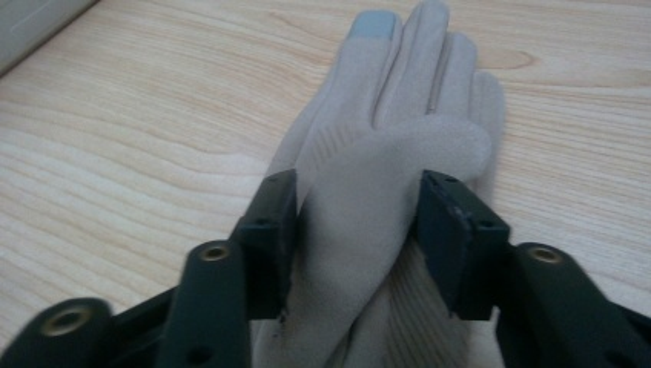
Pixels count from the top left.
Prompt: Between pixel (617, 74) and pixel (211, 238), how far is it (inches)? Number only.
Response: 7.1

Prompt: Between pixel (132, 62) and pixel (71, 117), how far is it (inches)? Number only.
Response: 1.7

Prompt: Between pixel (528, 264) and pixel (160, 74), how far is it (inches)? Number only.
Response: 7.2

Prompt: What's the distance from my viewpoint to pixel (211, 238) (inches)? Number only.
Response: 4.7

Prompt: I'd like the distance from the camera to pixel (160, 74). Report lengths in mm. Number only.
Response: 174

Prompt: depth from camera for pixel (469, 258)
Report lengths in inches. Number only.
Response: 2.7

